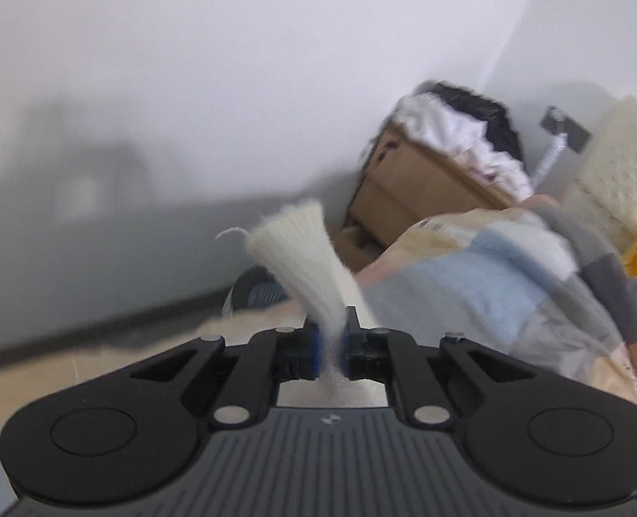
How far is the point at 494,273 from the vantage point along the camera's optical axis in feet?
1.425

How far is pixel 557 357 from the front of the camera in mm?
320

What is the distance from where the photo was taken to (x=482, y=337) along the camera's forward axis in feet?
1.019

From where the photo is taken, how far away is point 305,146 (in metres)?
0.700

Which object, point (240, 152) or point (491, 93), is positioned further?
point (491, 93)

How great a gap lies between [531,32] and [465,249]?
0.949 metres

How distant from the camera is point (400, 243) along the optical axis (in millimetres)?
551

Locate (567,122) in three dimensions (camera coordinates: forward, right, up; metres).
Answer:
(0.790, 0.780, 0.417)

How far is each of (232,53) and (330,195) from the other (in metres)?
0.506

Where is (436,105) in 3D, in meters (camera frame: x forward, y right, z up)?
(0.701, 0.275, 0.355)

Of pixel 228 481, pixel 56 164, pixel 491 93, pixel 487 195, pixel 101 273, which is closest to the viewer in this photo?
pixel 228 481

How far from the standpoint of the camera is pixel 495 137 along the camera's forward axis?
0.782 m

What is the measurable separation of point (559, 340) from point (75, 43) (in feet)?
2.406

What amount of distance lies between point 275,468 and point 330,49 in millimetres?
650

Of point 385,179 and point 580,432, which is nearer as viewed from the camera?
point 580,432

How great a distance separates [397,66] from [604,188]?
2.214 ft

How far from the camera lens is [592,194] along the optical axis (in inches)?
28.25

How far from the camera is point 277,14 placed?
432mm

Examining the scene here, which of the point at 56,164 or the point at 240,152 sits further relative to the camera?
the point at 240,152

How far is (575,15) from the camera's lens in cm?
64.6

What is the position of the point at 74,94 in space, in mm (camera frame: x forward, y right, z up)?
(330, -336, 213)

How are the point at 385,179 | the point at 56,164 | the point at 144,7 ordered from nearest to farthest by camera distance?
the point at 144,7
the point at 56,164
the point at 385,179

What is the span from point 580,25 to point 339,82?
2.980 ft
